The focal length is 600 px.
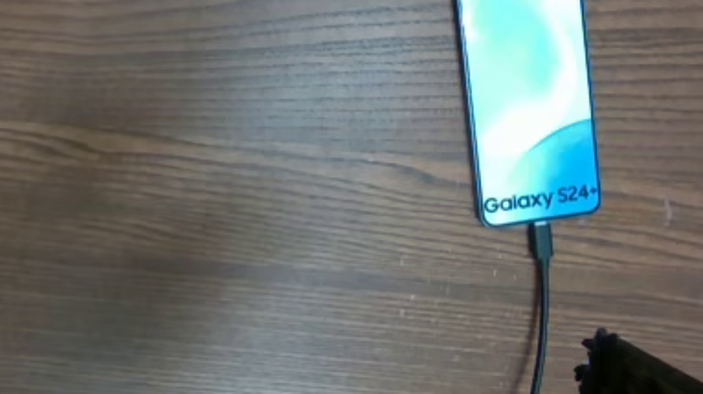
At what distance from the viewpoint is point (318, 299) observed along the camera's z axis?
362mm

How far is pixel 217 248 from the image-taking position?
1.130ft

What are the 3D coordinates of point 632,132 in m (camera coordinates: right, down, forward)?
(0.170, -0.040, 0.391)

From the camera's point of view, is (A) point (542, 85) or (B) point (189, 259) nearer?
(B) point (189, 259)

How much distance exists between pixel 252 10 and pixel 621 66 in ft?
0.74

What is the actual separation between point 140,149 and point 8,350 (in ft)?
0.46

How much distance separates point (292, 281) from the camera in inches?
14.04

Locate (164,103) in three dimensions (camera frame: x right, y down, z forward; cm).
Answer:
(-10.7, -5.3, 32.7)

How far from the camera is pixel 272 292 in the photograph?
0.35 metres

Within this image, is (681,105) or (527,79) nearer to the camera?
(527,79)

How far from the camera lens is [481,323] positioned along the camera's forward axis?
38.6 cm

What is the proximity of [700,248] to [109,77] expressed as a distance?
1.242ft

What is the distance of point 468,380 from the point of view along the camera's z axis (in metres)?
0.39

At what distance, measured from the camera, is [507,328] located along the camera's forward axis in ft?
1.28

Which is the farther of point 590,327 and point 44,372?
point 590,327

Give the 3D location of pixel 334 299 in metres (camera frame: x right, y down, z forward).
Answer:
(-0.011, 0.061, 0.364)

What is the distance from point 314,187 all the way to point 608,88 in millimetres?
190

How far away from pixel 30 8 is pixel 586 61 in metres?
0.32

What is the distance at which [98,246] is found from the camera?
0.33m

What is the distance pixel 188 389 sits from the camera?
0.35 metres

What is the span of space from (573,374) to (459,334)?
0.08 metres
